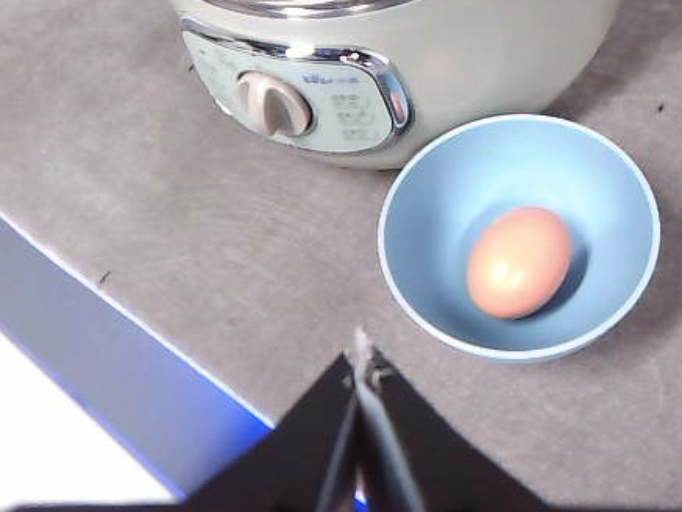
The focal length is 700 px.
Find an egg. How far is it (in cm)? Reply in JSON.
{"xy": [522, 256], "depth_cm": 32.0}
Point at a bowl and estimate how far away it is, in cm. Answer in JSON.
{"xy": [497, 164], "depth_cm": 35.4}
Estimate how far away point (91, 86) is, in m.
0.496
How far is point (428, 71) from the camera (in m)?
0.314
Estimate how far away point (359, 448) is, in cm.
11.8
